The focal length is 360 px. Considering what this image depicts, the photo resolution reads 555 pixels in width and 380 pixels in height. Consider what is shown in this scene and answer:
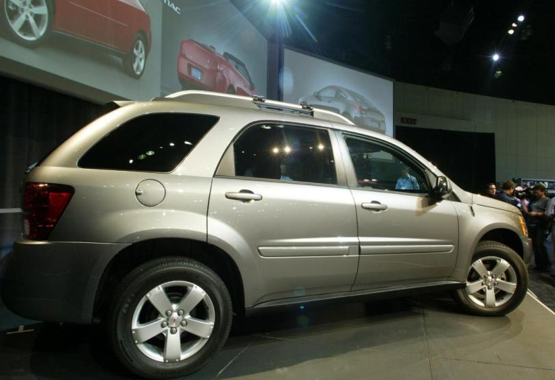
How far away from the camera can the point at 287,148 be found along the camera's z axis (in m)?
2.47

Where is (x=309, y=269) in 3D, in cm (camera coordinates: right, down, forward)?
(21, 51, 232)

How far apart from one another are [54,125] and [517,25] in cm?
1000

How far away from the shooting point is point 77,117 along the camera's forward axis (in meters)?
5.09

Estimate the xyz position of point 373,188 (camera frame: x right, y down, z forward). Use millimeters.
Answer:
(714, -8, 2631)

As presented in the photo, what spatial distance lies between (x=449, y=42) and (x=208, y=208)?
27.5ft

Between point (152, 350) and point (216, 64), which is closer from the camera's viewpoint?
point (152, 350)

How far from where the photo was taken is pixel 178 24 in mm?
5466

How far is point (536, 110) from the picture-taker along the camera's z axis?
16.9 meters

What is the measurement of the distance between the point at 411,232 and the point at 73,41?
3995 mm

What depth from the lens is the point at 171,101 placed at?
2285mm

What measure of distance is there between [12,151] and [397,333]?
4.80m

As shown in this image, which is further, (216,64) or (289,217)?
(216,64)

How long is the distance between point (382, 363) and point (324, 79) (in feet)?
25.8

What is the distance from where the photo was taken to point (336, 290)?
247 centimetres

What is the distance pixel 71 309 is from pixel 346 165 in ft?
6.17

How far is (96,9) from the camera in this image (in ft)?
13.4

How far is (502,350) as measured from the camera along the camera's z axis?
8.30 ft

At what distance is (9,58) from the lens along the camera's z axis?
3.43 m

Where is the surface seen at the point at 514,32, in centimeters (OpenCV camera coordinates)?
(594, -395, 874)

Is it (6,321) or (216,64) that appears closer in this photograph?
(6,321)

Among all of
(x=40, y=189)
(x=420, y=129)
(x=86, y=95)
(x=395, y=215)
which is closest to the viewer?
(x=40, y=189)

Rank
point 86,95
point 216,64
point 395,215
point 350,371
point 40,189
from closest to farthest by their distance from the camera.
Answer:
point 40,189, point 350,371, point 395,215, point 86,95, point 216,64
